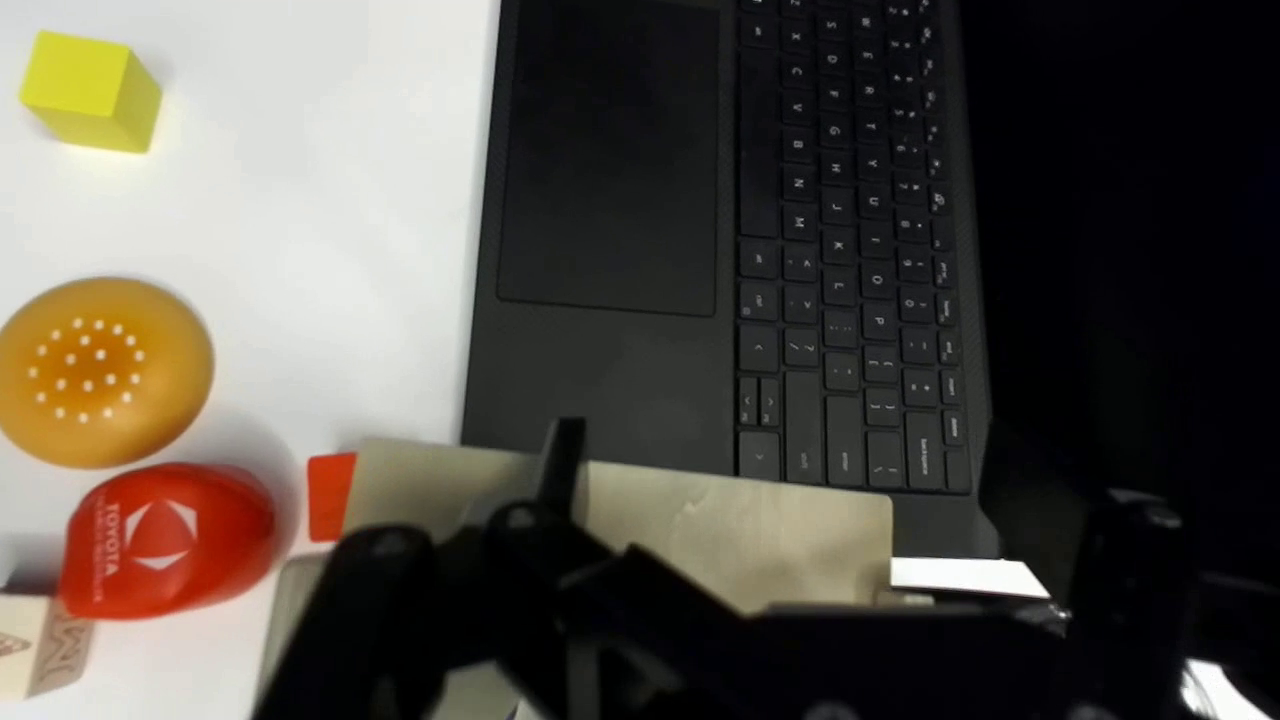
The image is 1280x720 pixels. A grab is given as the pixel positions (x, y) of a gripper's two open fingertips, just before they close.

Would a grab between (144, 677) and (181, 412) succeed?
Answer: Yes

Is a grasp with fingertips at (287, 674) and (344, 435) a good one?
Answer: No

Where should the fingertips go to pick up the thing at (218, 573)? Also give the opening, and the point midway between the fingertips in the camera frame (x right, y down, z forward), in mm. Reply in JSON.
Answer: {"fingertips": [[174, 646], [193, 438]], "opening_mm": 68, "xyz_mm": [-156, 60, 249]}

